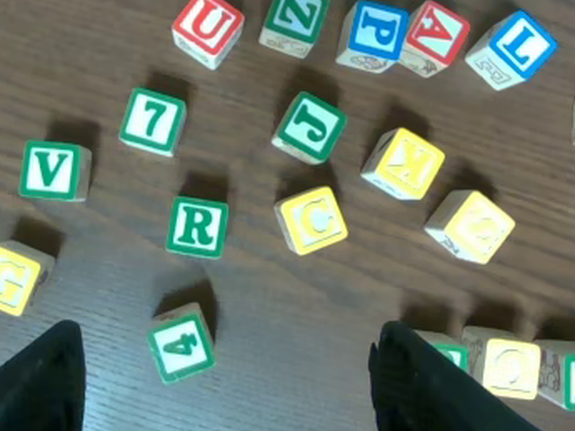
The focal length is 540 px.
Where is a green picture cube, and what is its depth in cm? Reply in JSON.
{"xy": [195, 227], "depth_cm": 29.0}
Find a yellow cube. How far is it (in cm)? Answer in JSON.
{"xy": [307, 212], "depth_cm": 29.1}
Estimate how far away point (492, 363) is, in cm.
28.9
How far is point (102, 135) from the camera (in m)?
0.322
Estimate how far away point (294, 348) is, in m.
0.316
